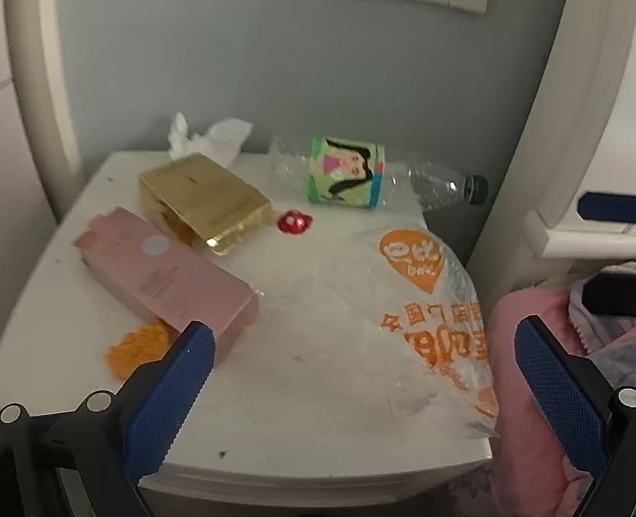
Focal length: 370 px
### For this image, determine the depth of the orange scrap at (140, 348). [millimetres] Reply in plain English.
The orange scrap at (140, 348) lies at roughly 208 mm from the camera.

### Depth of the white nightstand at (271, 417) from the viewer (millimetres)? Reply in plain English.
Looking through the camera, the white nightstand at (271, 417) is about 194 mm away.

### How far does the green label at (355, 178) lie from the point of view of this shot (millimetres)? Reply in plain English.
Relative to the camera, the green label at (355, 178) sits at a depth of 316 mm.

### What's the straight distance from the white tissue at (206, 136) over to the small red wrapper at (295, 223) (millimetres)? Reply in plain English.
The Euclidean distance from the white tissue at (206, 136) to the small red wrapper at (295, 223) measures 161 mm.

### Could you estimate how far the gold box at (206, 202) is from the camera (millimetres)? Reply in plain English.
Measured from the camera, the gold box at (206, 202) is 291 mm away.

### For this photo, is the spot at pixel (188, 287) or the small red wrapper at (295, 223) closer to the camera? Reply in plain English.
Between the spot at pixel (188, 287) and the small red wrapper at (295, 223), the one closer to the camera is the spot at pixel (188, 287).

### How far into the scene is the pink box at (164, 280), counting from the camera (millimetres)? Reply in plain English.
Looking through the camera, the pink box at (164, 280) is about 220 mm away.

